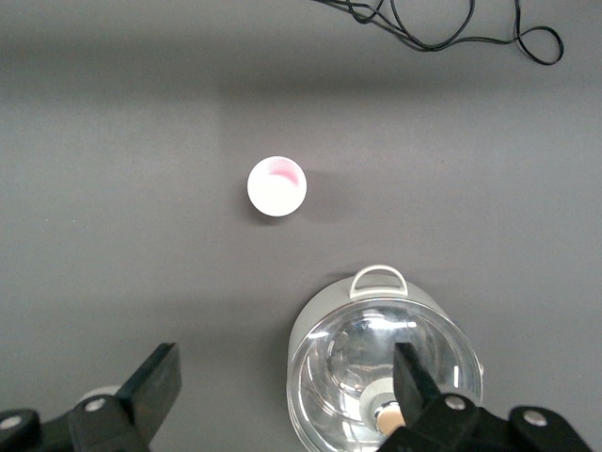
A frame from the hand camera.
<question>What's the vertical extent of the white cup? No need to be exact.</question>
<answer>around 56 mm</answer>
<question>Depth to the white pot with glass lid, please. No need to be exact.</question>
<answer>around 547 mm</answer>
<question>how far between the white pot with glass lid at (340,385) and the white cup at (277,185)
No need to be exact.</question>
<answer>around 315 mm</answer>
